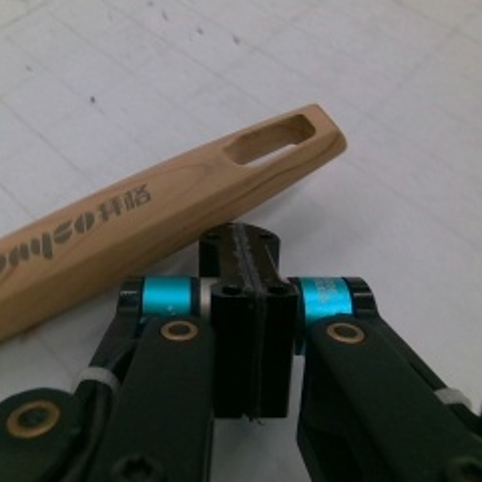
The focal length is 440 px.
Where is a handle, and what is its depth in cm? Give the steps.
Location: (99, 242)
Edge pixels: (72, 205), (112, 286)
Size in the image = sqrt((112 - 72)**2 + (286 - 205)**2) = 90 px
Actual size ~ 2.1 cm
Depth = focal length * actual size / size in the image = 440 * 2.1 / 90 = 10.3 cm
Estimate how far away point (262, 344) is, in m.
0.076
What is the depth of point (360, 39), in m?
0.162
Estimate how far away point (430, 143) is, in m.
0.138
